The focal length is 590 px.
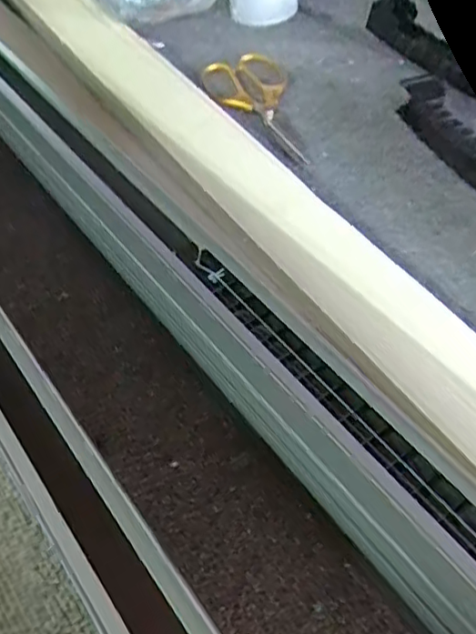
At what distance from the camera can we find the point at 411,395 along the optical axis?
357 millimetres

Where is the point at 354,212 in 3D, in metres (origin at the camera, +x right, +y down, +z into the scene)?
(0.102, -0.091, 0.521)

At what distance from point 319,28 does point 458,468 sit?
0.599m

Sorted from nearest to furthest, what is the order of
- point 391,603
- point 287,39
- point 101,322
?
point 391,603
point 101,322
point 287,39

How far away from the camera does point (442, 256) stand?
0.481 meters

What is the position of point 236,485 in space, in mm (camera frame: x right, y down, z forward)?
(-1, 104, 360)

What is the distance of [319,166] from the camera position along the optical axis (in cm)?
56.6

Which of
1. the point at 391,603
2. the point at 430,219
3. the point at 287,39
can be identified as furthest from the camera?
the point at 287,39

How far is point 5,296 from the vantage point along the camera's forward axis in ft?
1.617

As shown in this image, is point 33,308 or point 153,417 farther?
point 33,308

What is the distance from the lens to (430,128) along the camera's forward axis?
1.886 ft

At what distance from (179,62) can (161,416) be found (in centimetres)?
49.0

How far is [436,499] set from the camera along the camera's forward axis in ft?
1.129

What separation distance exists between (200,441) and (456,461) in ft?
0.517

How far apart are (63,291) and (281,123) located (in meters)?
0.289

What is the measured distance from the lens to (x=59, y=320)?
46.4 centimetres

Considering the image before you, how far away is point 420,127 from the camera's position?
58.8 cm

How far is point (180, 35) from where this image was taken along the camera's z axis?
743 millimetres

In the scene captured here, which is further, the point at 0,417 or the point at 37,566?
the point at 0,417

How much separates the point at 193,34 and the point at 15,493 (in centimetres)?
60.0

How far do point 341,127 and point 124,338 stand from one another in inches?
12.75

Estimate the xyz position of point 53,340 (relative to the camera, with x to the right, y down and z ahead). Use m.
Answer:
(-0.142, 0.018, 0.450)
